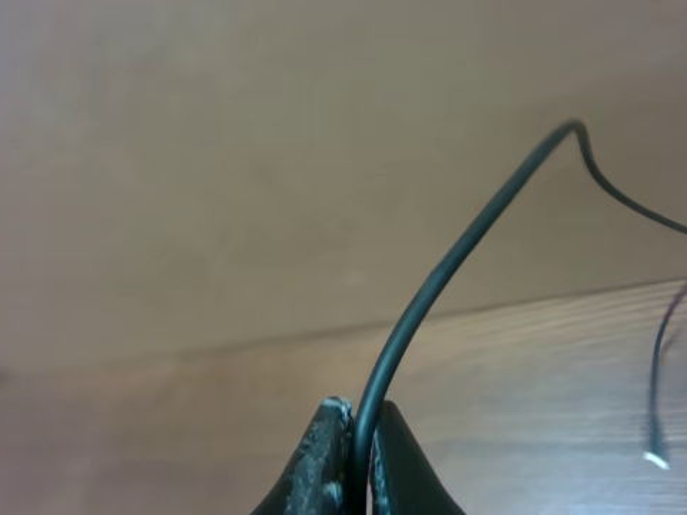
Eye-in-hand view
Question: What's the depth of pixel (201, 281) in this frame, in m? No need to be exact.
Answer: 0.60

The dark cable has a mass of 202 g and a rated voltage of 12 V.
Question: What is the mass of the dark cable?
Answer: The dark cable has a mass of 202 g.

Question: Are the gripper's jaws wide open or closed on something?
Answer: The gripper's jaws are closed on the dark cable.

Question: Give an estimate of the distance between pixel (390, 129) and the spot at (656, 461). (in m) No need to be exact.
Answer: 0.38

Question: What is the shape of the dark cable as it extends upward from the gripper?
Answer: Curved, with a sharp bend

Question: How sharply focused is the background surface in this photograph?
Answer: The background surface is out of focus and appears blurry.

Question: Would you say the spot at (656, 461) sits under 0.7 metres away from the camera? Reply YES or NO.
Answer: YES

